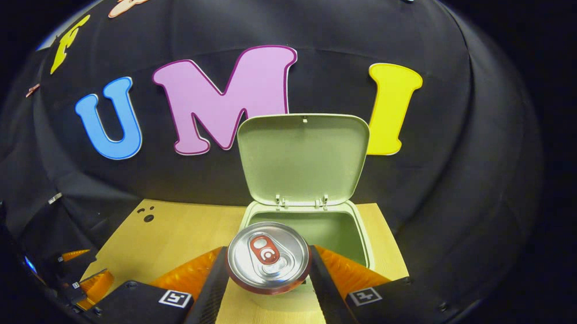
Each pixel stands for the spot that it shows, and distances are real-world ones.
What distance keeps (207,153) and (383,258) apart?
630 mm

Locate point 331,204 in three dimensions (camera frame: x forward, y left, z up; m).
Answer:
(0.329, -0.081, -0.088)

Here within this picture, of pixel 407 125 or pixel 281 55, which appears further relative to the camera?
pixel 407 125

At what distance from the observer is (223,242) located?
52.4 cm

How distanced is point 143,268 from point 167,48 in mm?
743

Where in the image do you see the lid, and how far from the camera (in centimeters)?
(301, 157), 28.1 centimeters

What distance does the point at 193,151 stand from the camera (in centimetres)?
47.1

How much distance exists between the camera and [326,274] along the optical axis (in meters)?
0.10

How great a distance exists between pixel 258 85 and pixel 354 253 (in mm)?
407

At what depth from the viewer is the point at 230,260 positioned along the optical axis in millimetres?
112

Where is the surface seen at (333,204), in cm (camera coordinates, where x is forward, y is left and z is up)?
(32.9, -8.4, -8.8)

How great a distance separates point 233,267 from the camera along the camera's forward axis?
0.11 meters

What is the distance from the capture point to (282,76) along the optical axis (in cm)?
35.7

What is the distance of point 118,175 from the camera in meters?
0.52

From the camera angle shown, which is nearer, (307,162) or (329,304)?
(329,304)

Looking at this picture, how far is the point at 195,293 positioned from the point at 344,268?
0.308ft

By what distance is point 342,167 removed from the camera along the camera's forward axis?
284mm

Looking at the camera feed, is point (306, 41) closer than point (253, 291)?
No
